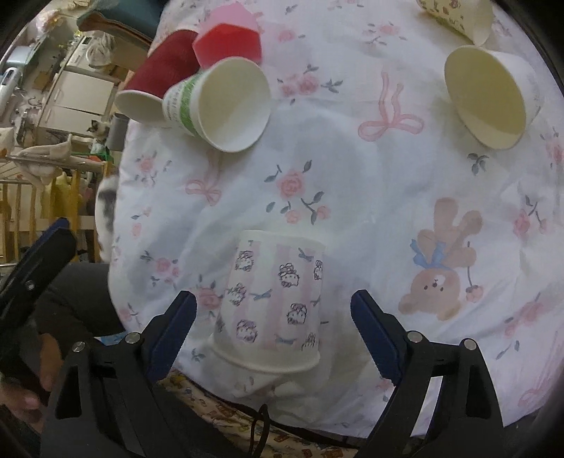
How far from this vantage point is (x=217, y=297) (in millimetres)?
180

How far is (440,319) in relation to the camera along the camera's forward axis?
0.100 meters

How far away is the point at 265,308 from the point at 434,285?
10.6cm

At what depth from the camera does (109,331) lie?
25.3 centimetres

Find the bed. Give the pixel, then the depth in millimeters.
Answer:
[352,197], 136 millimeters

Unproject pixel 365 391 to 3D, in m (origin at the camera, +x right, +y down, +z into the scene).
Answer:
(0.065, 0.110, 0.113)

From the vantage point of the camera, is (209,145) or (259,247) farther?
(209,145)

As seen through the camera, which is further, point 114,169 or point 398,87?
point 114,169

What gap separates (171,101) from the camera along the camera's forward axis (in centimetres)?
13.9

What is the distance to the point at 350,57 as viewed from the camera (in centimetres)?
12.8

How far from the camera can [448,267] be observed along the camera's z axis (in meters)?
0.103

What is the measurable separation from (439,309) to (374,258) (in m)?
0.059

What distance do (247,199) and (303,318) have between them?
10.0 centimetres

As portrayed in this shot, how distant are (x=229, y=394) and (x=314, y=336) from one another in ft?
0.398

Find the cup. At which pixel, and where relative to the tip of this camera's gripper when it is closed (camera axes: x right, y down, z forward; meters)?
[273, 302], offset (-0.001, 0.003, -0.009)

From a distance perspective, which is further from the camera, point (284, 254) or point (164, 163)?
point (164, 163)

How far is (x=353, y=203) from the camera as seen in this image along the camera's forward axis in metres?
0.136

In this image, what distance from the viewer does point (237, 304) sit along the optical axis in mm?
122

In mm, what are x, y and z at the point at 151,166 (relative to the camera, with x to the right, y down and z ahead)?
(-153, -85, 232)
